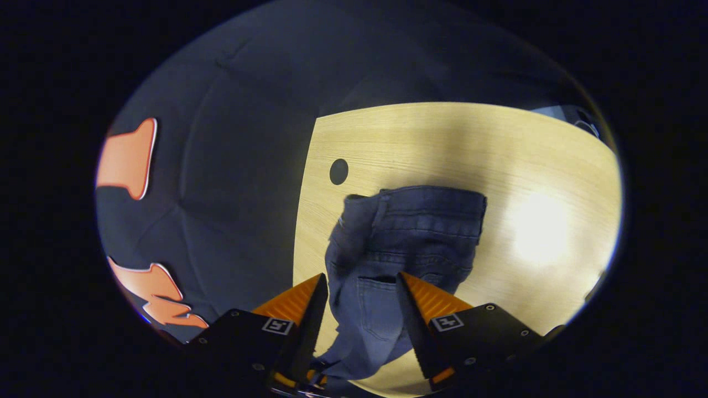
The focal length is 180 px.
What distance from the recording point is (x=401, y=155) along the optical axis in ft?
0.82

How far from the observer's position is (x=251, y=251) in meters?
0.37

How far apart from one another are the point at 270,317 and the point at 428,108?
1.040ft

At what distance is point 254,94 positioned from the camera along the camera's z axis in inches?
9.61

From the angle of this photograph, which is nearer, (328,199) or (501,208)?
(501,208)

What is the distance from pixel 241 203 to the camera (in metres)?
0.32

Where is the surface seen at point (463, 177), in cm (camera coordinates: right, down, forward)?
(13.6, -3.7, 18.9)

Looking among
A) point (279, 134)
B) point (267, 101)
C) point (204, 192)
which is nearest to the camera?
point (204, 192)

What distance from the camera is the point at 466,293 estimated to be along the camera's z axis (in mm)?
174

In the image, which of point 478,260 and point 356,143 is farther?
point 356,143

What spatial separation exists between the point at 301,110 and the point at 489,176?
40.0cm

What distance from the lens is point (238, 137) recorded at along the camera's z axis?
10.40 inches

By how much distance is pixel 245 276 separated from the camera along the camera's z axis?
36.9 centimetres

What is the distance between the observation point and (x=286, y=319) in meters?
0.07

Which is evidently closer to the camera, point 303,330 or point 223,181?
point 303,330

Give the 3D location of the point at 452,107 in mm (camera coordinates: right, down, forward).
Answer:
(139, -157, 188)

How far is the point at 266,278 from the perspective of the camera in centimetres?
42.7

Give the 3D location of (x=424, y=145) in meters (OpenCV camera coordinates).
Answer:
(0.099, -0.095, 0.224)

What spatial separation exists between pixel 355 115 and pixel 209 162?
0.998 ft

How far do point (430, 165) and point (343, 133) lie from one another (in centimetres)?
20.3

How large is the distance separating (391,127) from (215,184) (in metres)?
0.34

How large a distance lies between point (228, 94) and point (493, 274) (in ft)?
1.74

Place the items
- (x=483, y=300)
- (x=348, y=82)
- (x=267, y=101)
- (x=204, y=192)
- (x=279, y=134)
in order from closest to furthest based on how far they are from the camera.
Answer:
(x=483, y=300)
(x=204, y=192)
(x=267, y=101)
(x=279, y=134)
(x=348, y=82)
